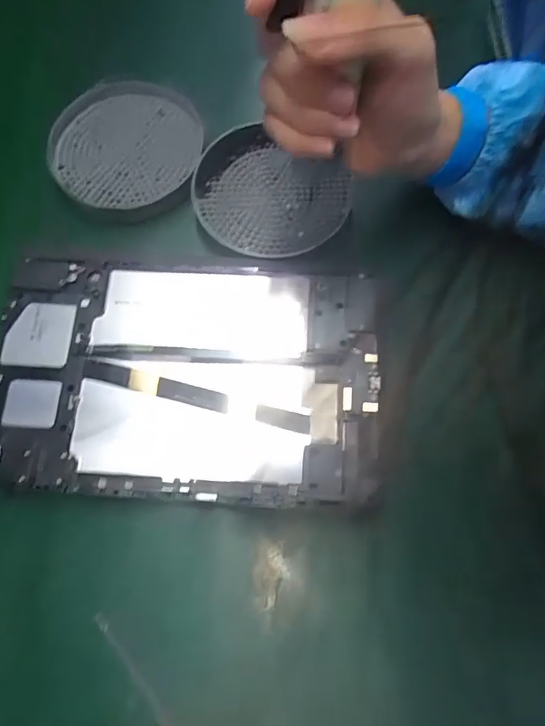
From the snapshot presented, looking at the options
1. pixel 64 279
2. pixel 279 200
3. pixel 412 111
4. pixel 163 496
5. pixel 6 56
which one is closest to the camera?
pixel 412 111

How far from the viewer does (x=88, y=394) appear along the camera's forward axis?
1.016ft

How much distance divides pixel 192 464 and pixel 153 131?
0.261 meters

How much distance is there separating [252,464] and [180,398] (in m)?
0.060

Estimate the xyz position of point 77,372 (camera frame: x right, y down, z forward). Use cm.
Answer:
(-12.1, 0.6, 31.2)

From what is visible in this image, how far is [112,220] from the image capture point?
0.362 metres

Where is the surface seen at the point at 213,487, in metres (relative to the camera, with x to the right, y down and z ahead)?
(-0.034, 0.072, 0.291)

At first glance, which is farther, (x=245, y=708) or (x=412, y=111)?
(x=245, y=708)

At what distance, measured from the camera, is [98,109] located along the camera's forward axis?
1.281 ft

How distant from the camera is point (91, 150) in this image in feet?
1.277

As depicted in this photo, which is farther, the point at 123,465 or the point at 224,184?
the point at 224,184

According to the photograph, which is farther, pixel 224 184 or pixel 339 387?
pixel 224 184

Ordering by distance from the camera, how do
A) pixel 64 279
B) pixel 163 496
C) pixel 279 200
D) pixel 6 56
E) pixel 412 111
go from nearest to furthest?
1. pixel 412 111
2. pixel 163 496
3. pixel 64 279
4. pixel 279 200
5. pixel 6 56

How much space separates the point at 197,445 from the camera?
299 millimetres

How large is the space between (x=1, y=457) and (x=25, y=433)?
0.061 feet

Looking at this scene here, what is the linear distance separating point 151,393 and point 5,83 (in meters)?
0.423

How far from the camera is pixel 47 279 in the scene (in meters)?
0.330

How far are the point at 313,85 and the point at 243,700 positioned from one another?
33.0 centimetres

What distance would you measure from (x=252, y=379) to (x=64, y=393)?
0.378 ft

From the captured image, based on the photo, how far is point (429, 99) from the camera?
0.247 m

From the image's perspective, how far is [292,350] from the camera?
31.0 cm

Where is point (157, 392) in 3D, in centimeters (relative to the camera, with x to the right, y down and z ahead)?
(-7.1, 1.8, 31.1)

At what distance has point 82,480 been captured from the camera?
0.293 metres
